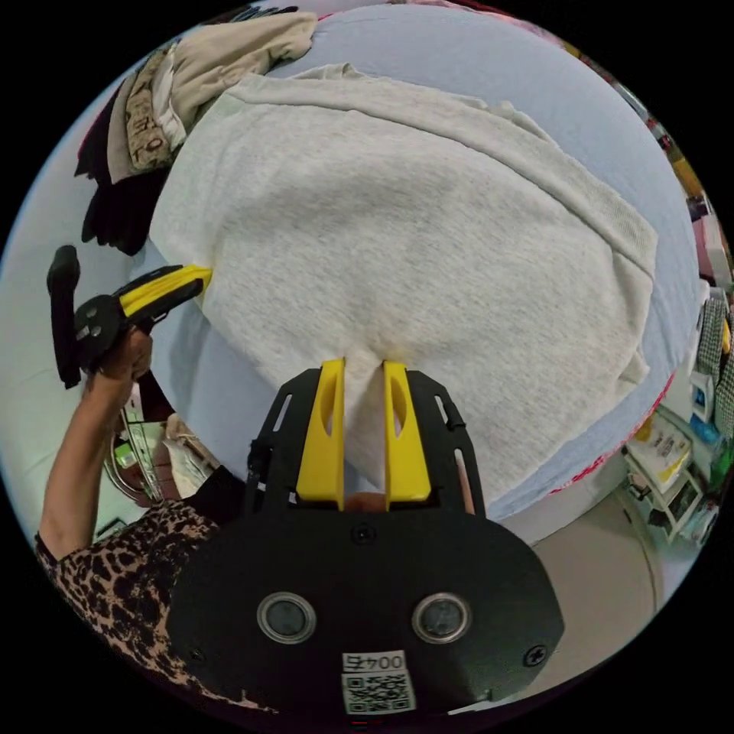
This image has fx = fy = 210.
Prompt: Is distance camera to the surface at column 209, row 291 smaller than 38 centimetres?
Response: Yes.

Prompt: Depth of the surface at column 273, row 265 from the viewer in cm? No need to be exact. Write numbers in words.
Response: Seventeen centimetres.

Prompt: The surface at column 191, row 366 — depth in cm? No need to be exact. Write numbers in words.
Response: Thirty-one centimetres.

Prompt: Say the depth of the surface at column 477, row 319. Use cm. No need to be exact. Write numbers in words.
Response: Fourteen centimetres.

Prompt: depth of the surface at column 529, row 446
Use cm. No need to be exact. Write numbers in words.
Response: Thirteen centimetres.

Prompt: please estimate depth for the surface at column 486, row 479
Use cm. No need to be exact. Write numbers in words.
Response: Fifteen centimetres.

